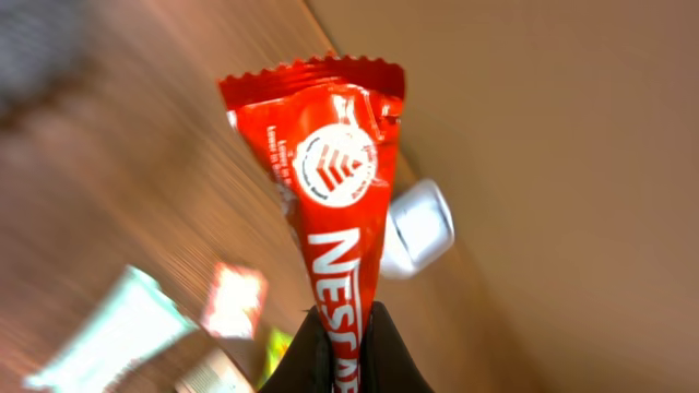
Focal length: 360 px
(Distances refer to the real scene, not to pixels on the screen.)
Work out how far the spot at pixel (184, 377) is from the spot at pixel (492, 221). ~50.7 cm
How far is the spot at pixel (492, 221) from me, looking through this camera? ~60.7 cm
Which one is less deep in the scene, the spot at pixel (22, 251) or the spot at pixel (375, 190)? The spot at pixel (375, 190)
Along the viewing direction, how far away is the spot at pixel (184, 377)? ~40.5 cm
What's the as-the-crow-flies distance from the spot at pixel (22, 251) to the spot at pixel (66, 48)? ~20.7 cm
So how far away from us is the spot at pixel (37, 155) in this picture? ~34.2 cm
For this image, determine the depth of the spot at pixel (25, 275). ~33.2 cm
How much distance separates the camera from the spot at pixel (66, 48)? ~36.0 cm
